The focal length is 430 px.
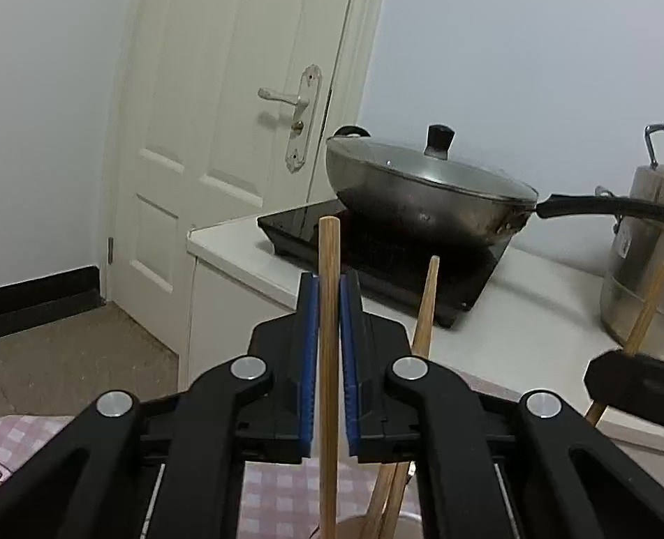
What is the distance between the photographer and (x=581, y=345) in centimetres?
47.0

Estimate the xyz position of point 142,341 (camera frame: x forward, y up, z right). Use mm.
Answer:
(1473, -290, -686)

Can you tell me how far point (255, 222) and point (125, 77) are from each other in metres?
1.06

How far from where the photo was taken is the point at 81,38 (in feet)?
3.70

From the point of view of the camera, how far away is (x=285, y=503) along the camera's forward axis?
296 millimetres

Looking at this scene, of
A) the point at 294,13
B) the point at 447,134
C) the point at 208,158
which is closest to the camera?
the point at 447,134

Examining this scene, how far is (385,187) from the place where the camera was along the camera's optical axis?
20.05 inches

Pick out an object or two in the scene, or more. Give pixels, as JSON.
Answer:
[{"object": "upright chopstick", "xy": [328, 374]}]

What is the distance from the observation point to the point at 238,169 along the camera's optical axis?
111.1 centimetres

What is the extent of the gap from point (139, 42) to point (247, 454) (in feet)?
4.97

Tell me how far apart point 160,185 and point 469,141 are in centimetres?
96.1

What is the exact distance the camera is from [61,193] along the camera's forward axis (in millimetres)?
1340

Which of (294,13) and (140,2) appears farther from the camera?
(140,2)

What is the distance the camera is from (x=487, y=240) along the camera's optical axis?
0.52 meters

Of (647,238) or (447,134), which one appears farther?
(447,134)

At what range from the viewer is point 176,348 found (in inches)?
57.53

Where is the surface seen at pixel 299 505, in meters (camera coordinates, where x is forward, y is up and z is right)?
(0.297, -0.185, -0.024)

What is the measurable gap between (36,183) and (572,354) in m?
1.58
